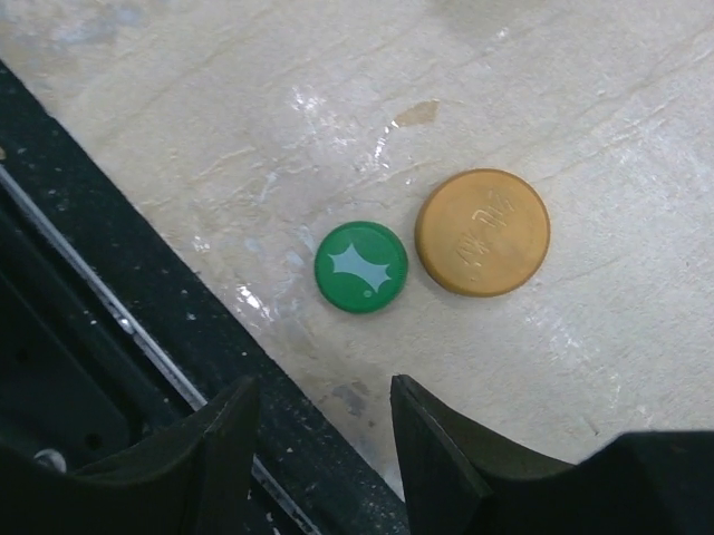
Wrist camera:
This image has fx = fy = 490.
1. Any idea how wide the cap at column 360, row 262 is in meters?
0.029
